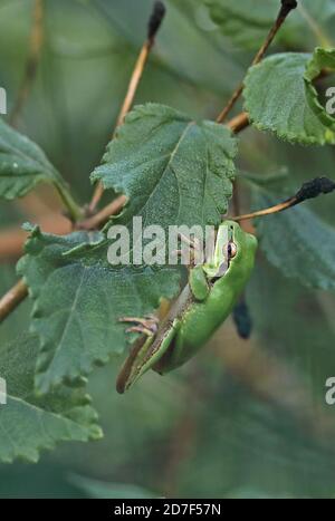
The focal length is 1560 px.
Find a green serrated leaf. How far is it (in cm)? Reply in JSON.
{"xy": [84, 302], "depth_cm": 30.5}
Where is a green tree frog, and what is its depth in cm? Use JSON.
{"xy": [193, 308], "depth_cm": 33.9}
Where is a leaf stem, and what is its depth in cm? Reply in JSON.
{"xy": [69, 202], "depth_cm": 35.6}
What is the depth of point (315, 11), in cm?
41.2
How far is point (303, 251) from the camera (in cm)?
37.1
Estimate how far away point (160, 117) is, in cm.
34.0
